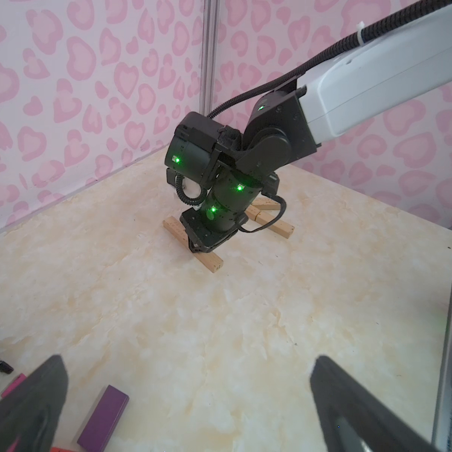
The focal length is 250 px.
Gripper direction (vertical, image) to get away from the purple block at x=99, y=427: up.
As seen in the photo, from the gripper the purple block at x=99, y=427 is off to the left.
